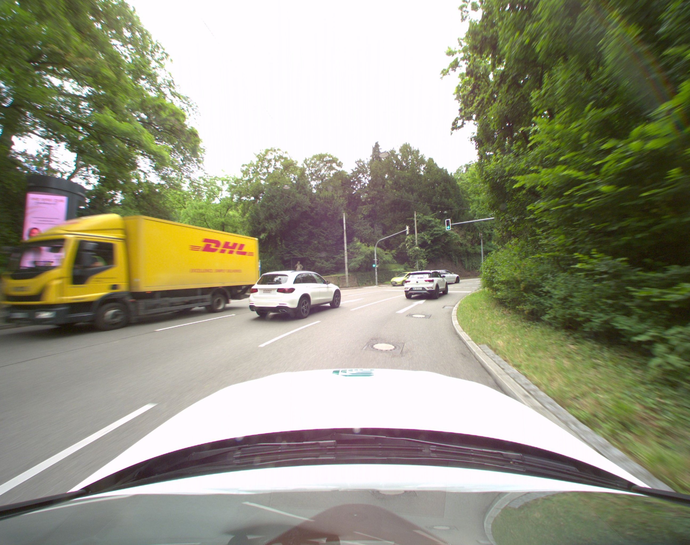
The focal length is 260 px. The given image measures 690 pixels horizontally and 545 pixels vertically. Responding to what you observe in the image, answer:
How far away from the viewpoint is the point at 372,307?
11535 millimetres

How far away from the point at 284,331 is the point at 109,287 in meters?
4.95

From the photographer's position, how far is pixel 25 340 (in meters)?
5.94

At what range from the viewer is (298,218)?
34244 mm

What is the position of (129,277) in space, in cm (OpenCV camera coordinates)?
(-635, 19, 745)

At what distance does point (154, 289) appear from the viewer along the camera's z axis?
26.2ft

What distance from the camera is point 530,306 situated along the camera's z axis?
5.38 m

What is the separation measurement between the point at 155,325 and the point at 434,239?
3457 cm

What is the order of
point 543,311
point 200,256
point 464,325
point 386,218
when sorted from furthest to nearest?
point 386,218 → point 200,256 → point 464,325 → point 543,311

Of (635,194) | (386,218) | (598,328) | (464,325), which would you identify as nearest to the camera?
(635,194)

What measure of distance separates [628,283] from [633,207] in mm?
993

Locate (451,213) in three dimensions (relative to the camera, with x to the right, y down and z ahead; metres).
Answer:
(15.40, -8.52, 38.99)

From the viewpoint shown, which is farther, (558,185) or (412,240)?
(412,240)

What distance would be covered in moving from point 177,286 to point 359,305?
281 inches

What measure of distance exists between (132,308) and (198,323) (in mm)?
1778

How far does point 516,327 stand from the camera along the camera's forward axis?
5.32m

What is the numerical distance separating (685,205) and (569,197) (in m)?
1.46

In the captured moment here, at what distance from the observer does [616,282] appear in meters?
3.86

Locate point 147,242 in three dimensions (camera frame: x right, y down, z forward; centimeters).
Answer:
(-634, -88, 809)

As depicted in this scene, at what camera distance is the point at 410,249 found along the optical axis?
35.6 m

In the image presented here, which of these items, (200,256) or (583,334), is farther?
(200,256)

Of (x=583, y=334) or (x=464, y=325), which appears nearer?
(x=583, y=334)

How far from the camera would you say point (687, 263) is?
9.28ft
